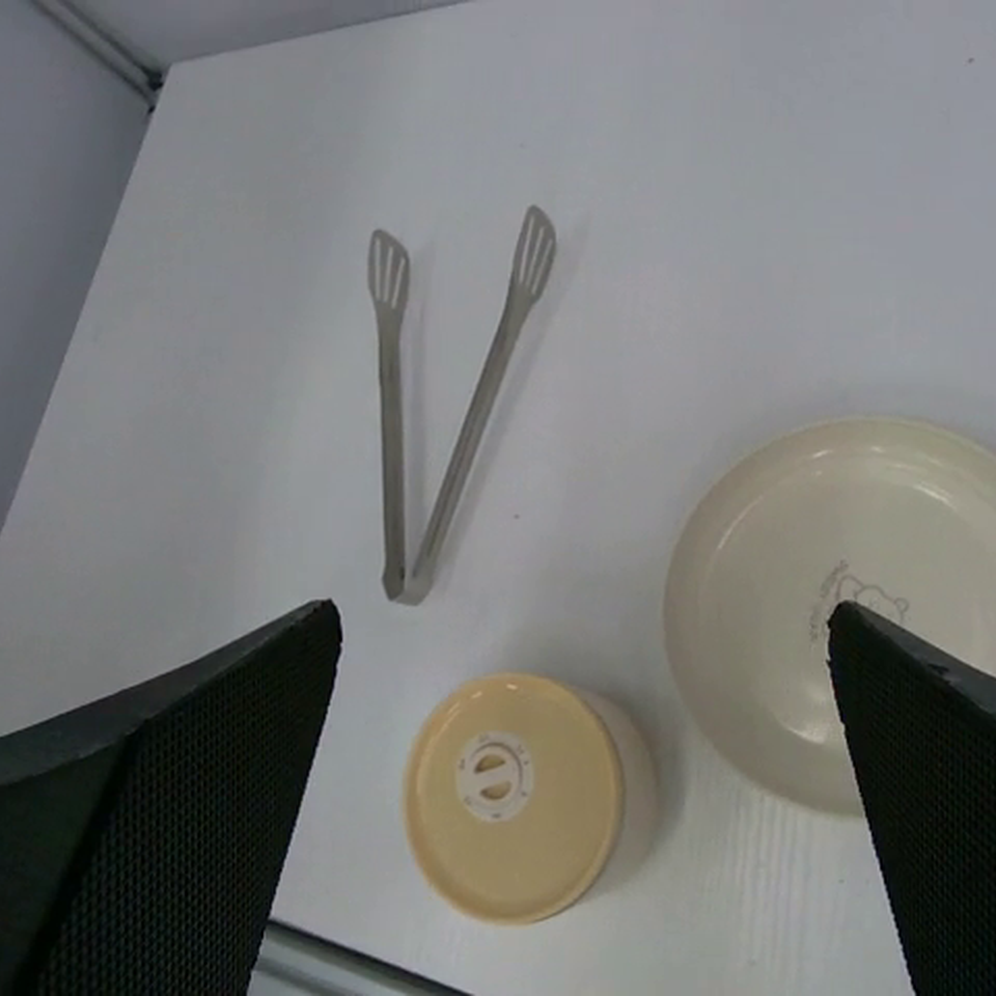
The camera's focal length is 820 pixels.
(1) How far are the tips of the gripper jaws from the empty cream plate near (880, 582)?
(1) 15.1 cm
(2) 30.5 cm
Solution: 2
